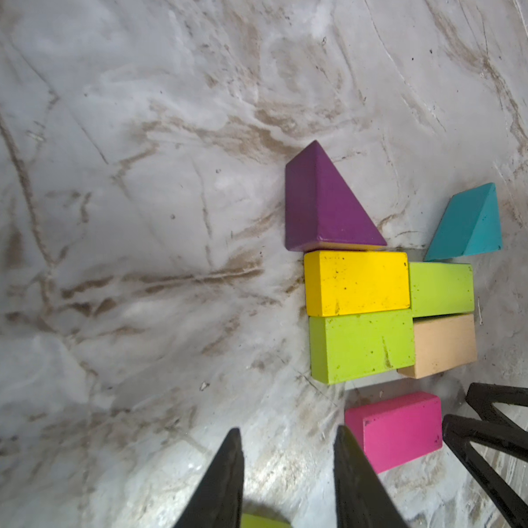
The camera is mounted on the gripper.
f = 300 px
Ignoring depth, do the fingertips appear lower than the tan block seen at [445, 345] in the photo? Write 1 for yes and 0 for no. 1
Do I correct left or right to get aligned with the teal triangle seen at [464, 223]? right
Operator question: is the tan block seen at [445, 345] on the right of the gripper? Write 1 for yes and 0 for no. 1
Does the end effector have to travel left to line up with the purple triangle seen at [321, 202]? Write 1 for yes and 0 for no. 0
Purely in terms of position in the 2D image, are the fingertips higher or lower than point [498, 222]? lower
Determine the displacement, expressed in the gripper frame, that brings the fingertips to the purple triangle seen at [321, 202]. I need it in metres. 0.014 right, 0.057 up, 0.062 forward
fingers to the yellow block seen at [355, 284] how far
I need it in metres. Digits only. 0.078
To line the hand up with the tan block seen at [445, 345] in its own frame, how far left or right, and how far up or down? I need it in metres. 0.095 right, 0.029 down
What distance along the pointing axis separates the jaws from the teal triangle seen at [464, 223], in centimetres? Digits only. 11.8
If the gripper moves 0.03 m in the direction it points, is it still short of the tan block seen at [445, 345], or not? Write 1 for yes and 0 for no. 1
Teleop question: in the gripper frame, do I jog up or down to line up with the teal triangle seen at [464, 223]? up
